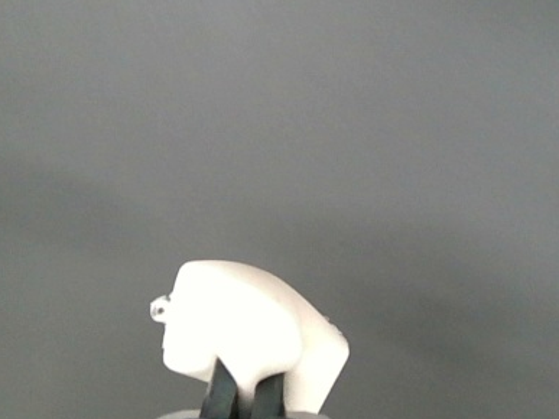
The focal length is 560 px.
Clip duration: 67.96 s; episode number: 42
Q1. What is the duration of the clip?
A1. The clip lasts 67.96 s.

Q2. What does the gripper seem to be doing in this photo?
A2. Gripping a pale object

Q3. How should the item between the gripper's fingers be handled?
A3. Hold it gently but securely

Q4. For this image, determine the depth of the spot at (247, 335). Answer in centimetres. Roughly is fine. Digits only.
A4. 16

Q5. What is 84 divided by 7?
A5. 84 divided by 7 is 12.

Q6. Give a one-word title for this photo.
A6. Grasp

